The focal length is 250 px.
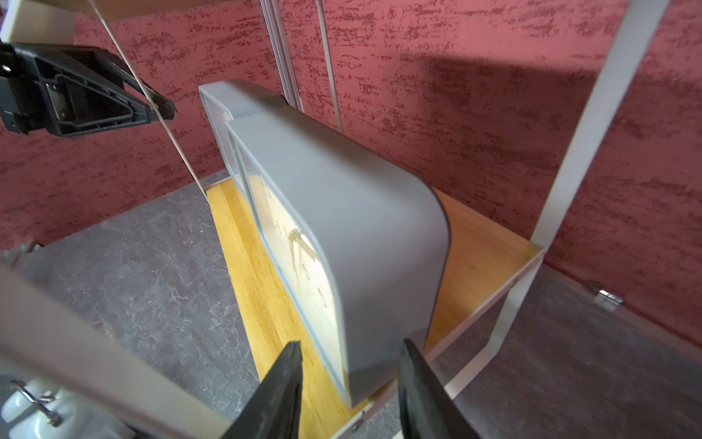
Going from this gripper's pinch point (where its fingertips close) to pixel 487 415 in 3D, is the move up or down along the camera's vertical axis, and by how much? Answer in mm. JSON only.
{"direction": "down", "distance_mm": 131}

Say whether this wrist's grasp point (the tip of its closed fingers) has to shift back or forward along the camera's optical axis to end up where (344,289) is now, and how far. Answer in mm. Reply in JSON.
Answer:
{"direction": "back", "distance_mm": 29}

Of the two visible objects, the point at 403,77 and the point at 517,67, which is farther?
the point at 403,77

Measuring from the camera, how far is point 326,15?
20.25 inches

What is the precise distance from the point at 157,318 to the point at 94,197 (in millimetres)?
463

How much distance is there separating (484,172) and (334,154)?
1.181 ft

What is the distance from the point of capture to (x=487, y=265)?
168 mm

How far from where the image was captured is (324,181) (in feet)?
0.284

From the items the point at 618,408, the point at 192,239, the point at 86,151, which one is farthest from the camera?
the point at 86,151

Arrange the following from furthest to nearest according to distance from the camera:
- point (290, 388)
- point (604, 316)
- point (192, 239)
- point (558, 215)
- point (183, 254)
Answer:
point (192, 239)
point (183, 254)
point (604, 316)
point (558, 215)
point (290, 388)

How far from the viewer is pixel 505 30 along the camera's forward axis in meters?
0.282

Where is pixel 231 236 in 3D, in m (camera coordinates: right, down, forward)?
(-0.111, 0.019, 0.239)

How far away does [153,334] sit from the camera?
0.356 m

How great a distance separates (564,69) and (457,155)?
16.5 centimetres

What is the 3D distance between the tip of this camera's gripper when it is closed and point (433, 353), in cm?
6.6

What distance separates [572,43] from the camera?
24.3 cm

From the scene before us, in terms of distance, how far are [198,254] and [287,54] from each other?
1.879 feet

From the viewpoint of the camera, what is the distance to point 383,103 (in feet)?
1.626

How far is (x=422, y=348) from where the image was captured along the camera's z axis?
0.112m

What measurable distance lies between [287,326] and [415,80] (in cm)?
40.2

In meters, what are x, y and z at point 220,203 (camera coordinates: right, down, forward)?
(-0.145, -0.012, 0.282)

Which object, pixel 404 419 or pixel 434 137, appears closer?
pixel 404 419

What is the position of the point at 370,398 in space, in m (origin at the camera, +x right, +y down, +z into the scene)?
(0.012, 0.084, 0.121)

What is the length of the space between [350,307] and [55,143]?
2.676ft

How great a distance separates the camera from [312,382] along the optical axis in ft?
0.443

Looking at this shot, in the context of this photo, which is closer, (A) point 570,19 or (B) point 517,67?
(A) point 570,19

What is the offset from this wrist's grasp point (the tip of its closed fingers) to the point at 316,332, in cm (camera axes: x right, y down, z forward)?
(-1.8, 1.3, 4.8)
